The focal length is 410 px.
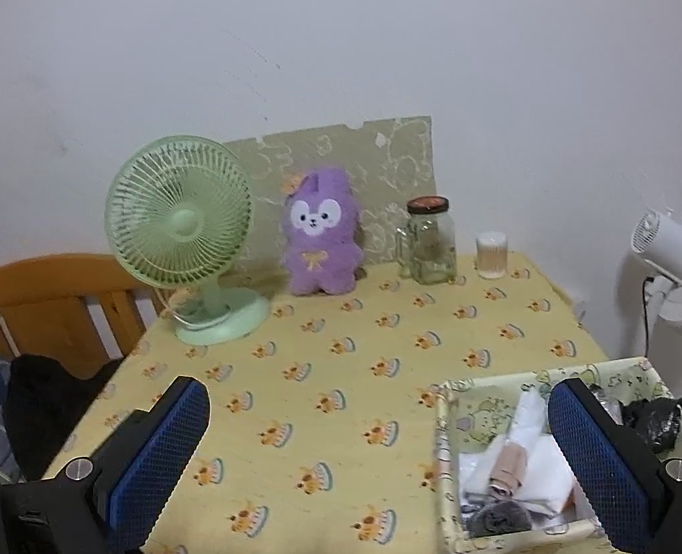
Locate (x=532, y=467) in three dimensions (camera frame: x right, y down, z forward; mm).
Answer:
(139, 143, 259)

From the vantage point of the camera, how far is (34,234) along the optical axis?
0.833 meters

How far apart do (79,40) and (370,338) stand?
85.5cm

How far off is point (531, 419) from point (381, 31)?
663 mm

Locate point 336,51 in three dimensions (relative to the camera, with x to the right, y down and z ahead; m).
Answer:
(-0.015, -0.403, 0.661)

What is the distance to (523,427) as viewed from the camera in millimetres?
275

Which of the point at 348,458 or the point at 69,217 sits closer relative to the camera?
the point at 348,458

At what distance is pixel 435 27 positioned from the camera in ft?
2.063

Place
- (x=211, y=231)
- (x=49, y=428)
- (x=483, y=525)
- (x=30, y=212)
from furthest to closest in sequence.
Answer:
(x=30, y=212) > (x=49, y=428) > (x=211, y=231) > (x=483, y=525)

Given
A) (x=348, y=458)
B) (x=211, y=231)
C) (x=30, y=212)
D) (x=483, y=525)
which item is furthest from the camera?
(x=30, y=212)

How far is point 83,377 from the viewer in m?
0.974

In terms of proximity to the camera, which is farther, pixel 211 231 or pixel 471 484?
pixel 211 231

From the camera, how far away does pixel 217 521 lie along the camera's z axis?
33.0cm

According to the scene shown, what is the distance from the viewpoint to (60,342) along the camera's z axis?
93.1 centimetres

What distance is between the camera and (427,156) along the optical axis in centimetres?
73.4

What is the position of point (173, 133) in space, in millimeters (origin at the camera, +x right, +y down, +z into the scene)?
(-336, -280, 733)

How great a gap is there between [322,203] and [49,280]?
2.430 feet

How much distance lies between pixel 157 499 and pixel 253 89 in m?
0.743

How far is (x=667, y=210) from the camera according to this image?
28.57 inches

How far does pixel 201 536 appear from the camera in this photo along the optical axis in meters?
0.314

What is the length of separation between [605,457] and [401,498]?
307 mm

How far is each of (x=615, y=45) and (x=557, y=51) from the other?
0.146 m

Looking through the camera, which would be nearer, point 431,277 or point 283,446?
point 283,446
